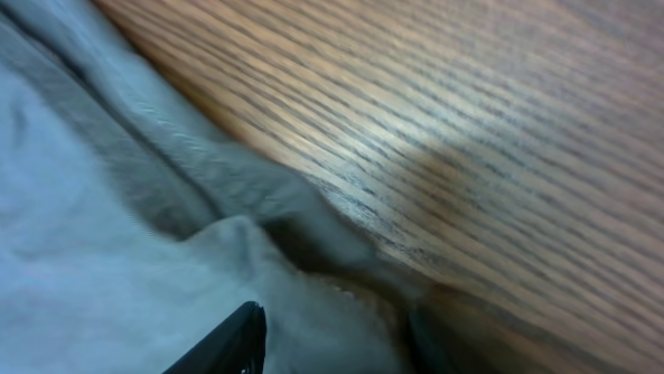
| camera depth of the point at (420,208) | 116 millimeters |
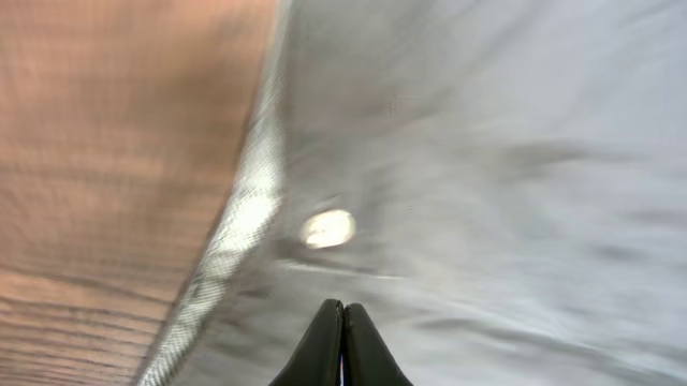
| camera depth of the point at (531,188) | 185 millimeters |
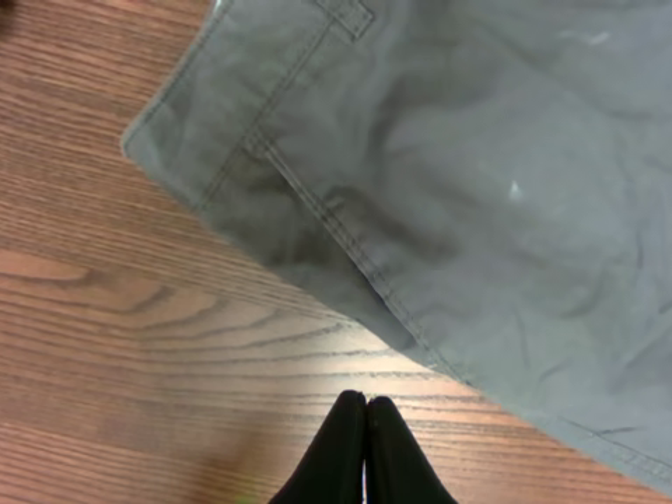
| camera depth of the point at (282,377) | 261 millimeters |
